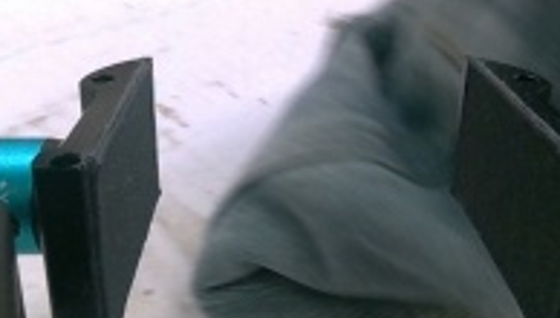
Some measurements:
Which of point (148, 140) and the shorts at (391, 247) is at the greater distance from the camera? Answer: the shorts at (391, 247)
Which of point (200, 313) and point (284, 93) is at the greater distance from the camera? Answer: point (284, 93)
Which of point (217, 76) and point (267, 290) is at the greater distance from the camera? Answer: point (217, 76)
